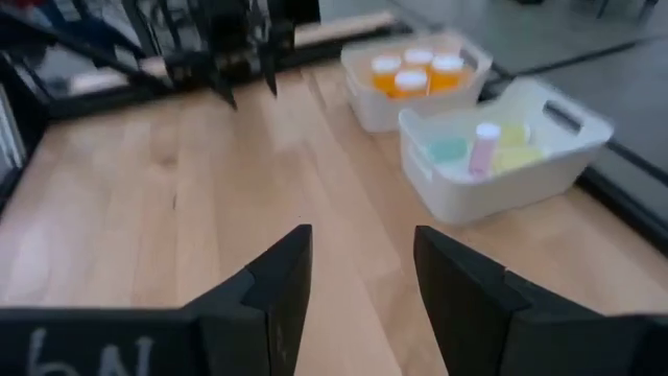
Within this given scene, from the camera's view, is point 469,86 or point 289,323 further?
point 469,86

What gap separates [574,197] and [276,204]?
1.194 ft

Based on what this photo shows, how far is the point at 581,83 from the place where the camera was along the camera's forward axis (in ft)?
6.11

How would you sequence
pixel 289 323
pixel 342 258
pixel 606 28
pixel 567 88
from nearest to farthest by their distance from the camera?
pixel 289 323, pixel 342 258, pixel 567 88, pixel 606 28

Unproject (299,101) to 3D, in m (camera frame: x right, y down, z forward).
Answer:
(-0.065, -0.158, 0.614)

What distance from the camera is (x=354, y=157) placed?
0.49 m

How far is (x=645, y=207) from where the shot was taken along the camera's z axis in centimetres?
35.1

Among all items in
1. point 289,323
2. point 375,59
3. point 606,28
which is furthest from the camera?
point 606,28

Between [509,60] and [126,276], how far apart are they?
7.821ft

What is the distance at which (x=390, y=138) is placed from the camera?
513 millimetres

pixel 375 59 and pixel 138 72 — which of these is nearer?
pixel 375 59

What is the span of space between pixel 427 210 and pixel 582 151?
0.567 feet

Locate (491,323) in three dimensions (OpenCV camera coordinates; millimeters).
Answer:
(30, 26, 65)

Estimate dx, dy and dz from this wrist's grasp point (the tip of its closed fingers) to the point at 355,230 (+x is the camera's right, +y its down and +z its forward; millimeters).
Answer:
(14, 30, 284)

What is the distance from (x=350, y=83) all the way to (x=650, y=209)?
387 mm

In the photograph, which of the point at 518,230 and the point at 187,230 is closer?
the point at 518,230

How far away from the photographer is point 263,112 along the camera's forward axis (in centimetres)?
59.7

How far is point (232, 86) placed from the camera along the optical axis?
0.67m

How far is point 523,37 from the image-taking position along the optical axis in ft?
7.66

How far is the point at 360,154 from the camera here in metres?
0.49

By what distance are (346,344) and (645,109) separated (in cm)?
209.0

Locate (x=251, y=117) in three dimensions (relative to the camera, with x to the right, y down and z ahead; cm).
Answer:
(-14.6, -12.4, 58.8)

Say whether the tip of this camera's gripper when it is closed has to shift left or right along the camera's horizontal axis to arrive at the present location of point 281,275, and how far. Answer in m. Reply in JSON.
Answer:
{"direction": "left", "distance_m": 0.022}

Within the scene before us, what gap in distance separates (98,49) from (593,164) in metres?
0.78

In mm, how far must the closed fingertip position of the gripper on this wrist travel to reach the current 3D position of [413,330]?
234

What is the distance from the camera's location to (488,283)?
0.226ft

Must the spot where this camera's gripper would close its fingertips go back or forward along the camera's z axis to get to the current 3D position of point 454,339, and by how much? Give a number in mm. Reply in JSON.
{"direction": "back", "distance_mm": 29}
